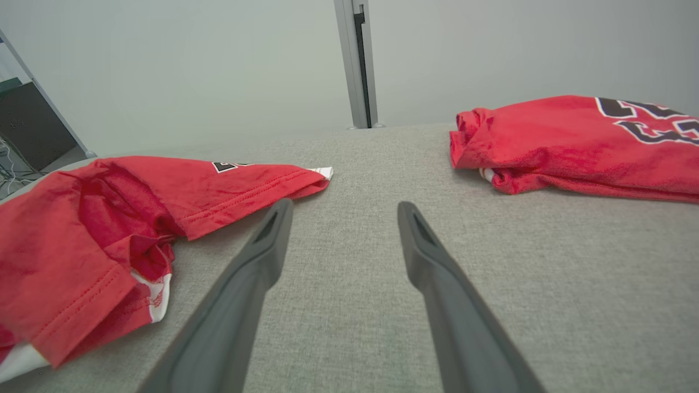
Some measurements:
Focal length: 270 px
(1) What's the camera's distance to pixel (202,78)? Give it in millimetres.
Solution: Looks like 675 millimetres.
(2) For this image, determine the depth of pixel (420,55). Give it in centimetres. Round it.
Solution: Its depth is about 57 centimetres.
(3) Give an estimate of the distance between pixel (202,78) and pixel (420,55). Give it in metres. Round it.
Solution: About 0.54 metres apart.
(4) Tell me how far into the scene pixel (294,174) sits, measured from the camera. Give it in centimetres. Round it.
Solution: Looks like 24 centimetres.
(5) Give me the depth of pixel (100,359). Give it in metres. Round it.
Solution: Roughly 0.16 metres.
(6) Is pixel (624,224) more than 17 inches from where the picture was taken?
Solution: no
